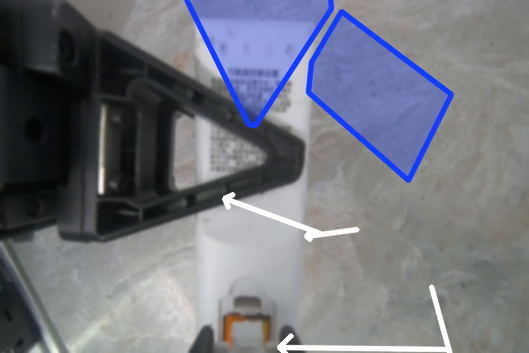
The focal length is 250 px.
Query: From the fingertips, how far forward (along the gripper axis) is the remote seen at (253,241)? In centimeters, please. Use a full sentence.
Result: Projected onto the approach axis, the distance from the fingertips to the remote seen at (253,241) comes to 2.4 centimetres.
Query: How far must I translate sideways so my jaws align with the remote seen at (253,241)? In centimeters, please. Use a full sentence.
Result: Relative to the jaws, the side-to-side position of the remote seen at (253,241) is 0.4 centimetres right.
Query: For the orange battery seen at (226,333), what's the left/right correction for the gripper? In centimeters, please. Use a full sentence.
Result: Seen from the wrist camera, the orange battery seen at (226,333) is offset from the fingertips by 0.8 centimetres left.
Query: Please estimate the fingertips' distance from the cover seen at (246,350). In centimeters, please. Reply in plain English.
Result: Distance from the fingertips to the cover seen at (246,350): 0.9 centimetres.
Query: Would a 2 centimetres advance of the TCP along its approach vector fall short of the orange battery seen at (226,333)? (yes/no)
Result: No.
